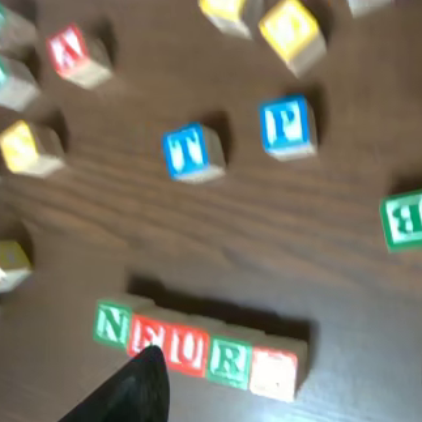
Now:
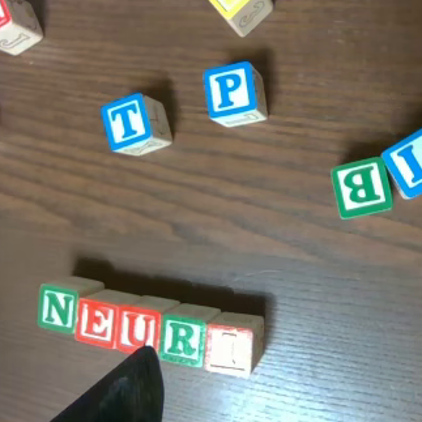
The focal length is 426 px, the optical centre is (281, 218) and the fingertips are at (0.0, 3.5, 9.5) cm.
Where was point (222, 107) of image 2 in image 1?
[276, 140]
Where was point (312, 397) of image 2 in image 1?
out of view
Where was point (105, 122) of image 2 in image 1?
[165, 150]
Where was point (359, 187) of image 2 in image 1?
[407, 220]
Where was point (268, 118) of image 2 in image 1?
[318, 151]
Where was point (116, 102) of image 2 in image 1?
[177, 133]
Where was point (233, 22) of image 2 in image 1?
[289, 62]
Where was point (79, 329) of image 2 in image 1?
[131, 345]
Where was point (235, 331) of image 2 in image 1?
[280, 355]
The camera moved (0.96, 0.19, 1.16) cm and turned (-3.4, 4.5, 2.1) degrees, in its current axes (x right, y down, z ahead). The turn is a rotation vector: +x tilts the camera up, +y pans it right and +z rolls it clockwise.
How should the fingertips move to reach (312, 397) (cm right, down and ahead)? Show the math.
Match in image 1: out of view, so can't triangulate
Estimated depth ≈ 28.0 cm
Right of the camera = (x - centre x) * depth / focal length = (312 - 281) * 28.0 / 426 = 2.0 cm
Down from the camera = (y - centre y) * depth / focal length = (397 - 218) * 28.0 / 426 = 11.8 cm
Offset = (right, down, depth) - fingertips = (2.0, 11.8, 28.0) - (0.0, 3.5, 9.5) = (2.0, 8.3, 18.5) cm
Between the fingers? no
